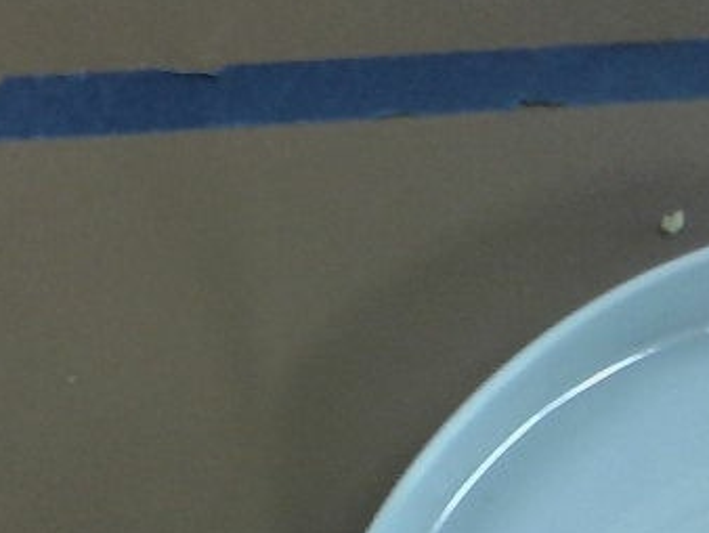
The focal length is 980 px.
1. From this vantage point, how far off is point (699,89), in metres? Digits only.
0.169
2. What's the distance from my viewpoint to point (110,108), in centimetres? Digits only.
15.3
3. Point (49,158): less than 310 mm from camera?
yes
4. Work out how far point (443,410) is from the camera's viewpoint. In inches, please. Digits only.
6.3
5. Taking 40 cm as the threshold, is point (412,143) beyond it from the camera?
no
